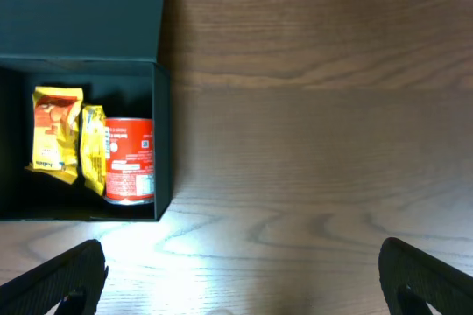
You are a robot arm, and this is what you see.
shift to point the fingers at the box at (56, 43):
7.6 inches to the left, then 2.2 inches up
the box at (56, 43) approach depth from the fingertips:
9.8 inches
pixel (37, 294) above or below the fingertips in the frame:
below
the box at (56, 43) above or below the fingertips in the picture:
above
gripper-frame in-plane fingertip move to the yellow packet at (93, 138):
7.1 inches to the left, then 2.1 inches down
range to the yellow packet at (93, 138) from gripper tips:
12.5 inches
